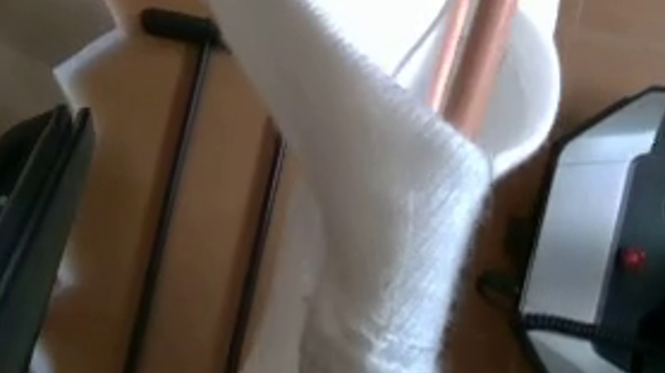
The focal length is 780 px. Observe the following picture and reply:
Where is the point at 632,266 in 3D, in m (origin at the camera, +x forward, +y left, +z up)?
(1.024, -0.389, -0.103)

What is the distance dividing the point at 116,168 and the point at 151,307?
24.2 centimetres

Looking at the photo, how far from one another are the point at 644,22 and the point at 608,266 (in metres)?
0.487

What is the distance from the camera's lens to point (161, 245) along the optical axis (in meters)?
1.294

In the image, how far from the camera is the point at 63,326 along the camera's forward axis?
129.8 centimetres

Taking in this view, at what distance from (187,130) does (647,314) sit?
75.7 centimetres

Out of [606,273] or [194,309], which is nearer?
[606,273]

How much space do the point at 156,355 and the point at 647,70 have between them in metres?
0.929

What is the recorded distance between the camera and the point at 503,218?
1.253 meters

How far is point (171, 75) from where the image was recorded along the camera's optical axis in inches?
52.20

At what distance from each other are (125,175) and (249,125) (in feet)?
0.750

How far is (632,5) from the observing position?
1289 mm

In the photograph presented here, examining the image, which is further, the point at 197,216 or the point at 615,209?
the point at 197,216

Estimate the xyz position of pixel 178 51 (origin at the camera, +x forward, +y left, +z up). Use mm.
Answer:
(1328, 266, 234)

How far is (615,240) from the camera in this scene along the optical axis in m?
1.020

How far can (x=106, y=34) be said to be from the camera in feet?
4.393

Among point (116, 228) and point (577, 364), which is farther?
point (116, 228)

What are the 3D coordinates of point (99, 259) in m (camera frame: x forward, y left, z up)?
(1.307, 0.392, -0.121)

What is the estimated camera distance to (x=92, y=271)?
1.306 metres

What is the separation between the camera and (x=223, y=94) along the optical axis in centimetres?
131.8

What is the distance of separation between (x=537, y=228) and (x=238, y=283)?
50.5cm
